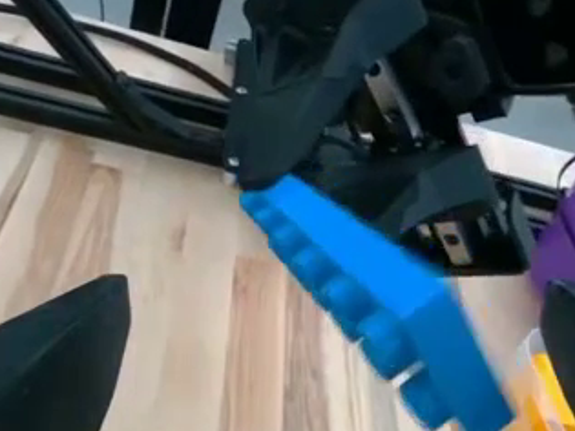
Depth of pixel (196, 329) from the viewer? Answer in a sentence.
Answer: In this image, the depth of pixel (196, 329) is roughly 17.2 inches.
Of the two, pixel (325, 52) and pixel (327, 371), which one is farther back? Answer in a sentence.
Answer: For pixel (325, 52) versus pixel (327, 371), the deeper object is pixel (327, 371).
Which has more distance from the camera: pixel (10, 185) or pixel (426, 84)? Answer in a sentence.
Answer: Comparing how far pixel (426, 84) and pixel (10, 185) are from the camera, the farther is pixel (10, 185).
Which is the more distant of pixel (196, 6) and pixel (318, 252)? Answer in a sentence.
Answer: Of pixel (196, 6) and pixel (318, 252), the camera is farther from pixel (196, 6).
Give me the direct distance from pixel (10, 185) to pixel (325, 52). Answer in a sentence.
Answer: Measured in 3D, the distance from pixel (10, 185) to pixel (325, 52) is 14.8 inches.
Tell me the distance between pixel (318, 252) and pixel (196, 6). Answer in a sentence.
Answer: In the real scene, pixel (318, 252) and pixel (196, 6) are separated by 33.2 inches, point to point.
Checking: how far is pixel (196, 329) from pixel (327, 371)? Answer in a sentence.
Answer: Measured point to point, pixel (196, 329) and pixel (327, 371) are 4.0 inches apart.
